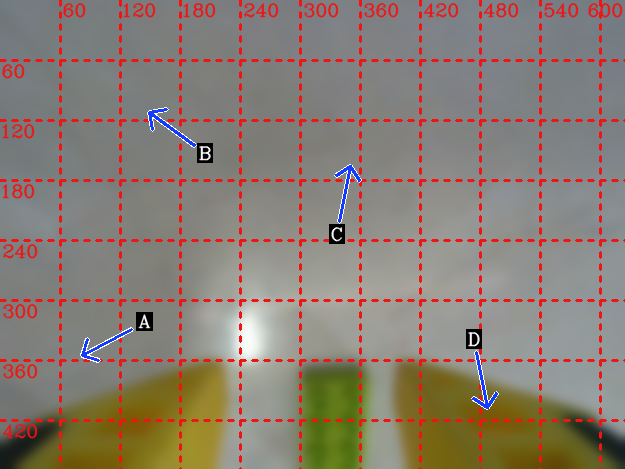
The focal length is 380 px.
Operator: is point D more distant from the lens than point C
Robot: no
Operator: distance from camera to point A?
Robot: 16.8 centimeters
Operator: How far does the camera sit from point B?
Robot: 14.2 centimeters
